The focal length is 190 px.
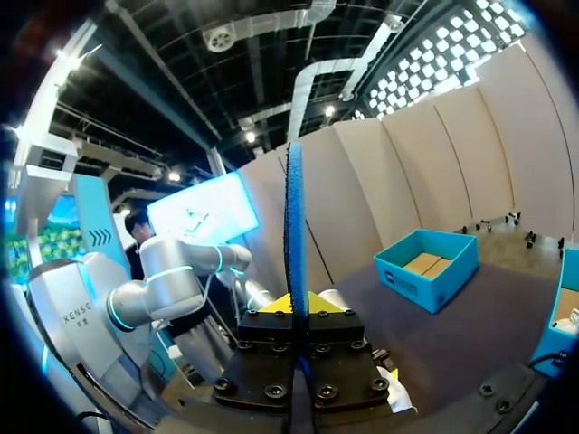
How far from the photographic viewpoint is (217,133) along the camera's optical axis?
16.163ft

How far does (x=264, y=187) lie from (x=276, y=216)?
13.34 inches

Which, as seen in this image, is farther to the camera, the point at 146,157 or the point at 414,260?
the point at 146,157

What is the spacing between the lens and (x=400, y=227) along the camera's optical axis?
2.027m

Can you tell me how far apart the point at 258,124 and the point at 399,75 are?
4430mm

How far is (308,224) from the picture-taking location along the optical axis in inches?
79.24

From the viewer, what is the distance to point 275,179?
78.18 inches

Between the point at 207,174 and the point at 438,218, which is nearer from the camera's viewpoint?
the point at 438,218

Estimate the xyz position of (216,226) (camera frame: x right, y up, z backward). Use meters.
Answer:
(-0.840, -0.038, -1.740)

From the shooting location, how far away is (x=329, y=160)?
1.885 m

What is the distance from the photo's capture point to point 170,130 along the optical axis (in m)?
3.619

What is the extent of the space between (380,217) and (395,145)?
98.3cm

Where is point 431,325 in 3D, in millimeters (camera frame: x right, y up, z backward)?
(400, -319, -423)

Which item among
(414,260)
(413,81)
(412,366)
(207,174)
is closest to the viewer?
(412,366)

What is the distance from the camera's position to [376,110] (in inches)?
184.01

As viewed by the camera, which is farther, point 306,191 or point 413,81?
point 413,81

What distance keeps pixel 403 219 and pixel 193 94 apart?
4.775 m

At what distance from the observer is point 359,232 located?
195.6cm

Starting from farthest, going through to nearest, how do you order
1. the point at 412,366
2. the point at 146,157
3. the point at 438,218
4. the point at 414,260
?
the point at 146,157 > the point at 438,218 > the point at 414,260 > the point at 412,366

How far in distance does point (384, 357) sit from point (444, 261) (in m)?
0.549

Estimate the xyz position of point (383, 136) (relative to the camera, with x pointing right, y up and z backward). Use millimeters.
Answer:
(993, 1065, -2023)

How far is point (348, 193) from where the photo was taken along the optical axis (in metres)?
1.910

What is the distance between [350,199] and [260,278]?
1.366 meters
